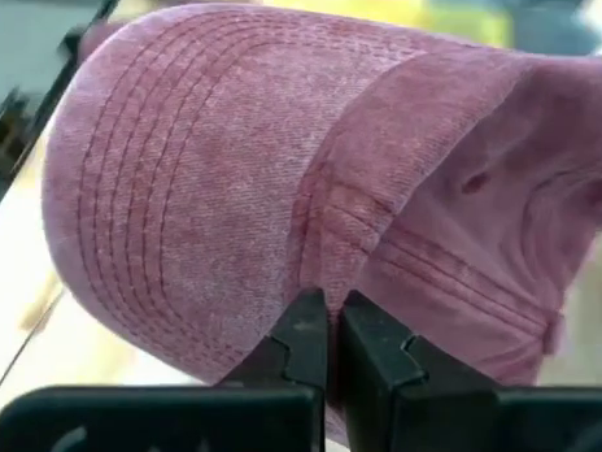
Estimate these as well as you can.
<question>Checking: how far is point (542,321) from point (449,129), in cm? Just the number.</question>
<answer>9.1</answer>
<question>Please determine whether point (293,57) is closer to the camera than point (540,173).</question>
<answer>yes</answer>
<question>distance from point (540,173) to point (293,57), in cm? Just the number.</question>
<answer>9.1</answer>
